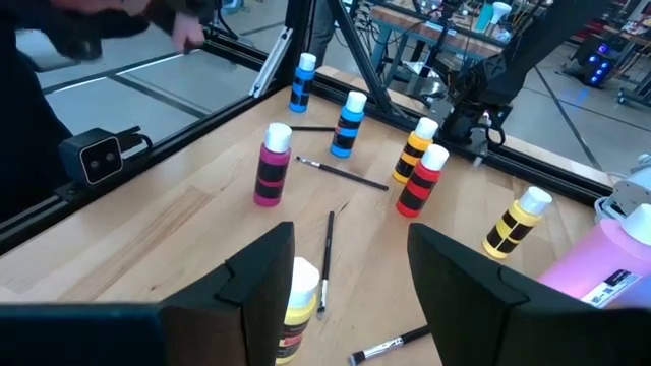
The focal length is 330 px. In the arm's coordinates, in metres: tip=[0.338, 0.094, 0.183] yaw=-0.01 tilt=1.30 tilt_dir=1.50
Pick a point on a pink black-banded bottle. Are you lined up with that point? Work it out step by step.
Pink black-banded bottle: pixel (275, 148)
Going straight down, the gripper lands: below the image
Gap right in the image ≈ -0.039 m
Gap up in the image ≈ 0.227 m
Image right, in the arm's axes = (cos(yaw), sin(yaw)) = (cos(-0.01), sin(-0.01)) = (1.000, -0.010)
Image up, in the arm's axes = (-sin(yaw), cos(yaw)) = (0.010, 1.000)
Move = gap right × image right + gap up × image up = -0.039 × (1.000, -0.010) + 0.227 × (0.010, 1.000) = (-0.037, 0.227) m
New position = tip + move = (0.338, 0.094) + (-0.037, 0.227) = (0.301, 0.321) m
Distance to move = √((-0.037)² + 0.227²) = 0.230 m
Lined up (within 0.02 m)? 0.230 ≥ 0.02, so no
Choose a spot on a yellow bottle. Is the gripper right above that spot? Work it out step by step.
Yellow bottle: pixel (523, 215)
Going straight down, the gripper lands: below the image
Gap right in the image ≈ 0.254 m
Gap up in the image ≈ 0.207 m
Image right, in the arm's axes = (cos(yaw), sin(yaw)) = (cos(-0.01), sin(-0.01)) = (1.000, -0.010)
Image up, in the arm's axes = (-sin(yaw), cos(yaw)) = (0.010, 1.000)
Move = gap right × image right + gap up × image up = 0.254 × (1.000, -0.010) + 0.207 × (0.010, 1.000) = (0.256, 0.204) m
New position = tip + move = (0.338, 0.094) + (0.256, 0.204) = (0.594, 0.298) m
Distance to move = √(0.256² + 0.204²) = 0.327 m
Lined up (within 0.02 m)? 0.327 ≥ 0.02, so no
